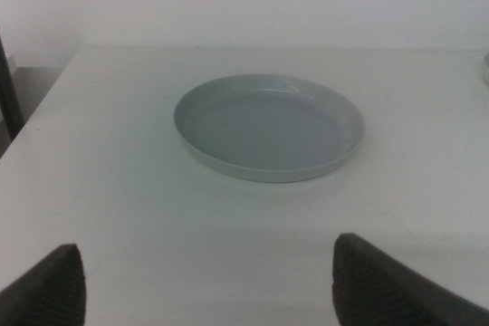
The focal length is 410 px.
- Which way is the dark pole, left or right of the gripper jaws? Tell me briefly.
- Left, that's it.
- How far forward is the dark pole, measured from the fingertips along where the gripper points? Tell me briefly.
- 32.5 centimetres forward.
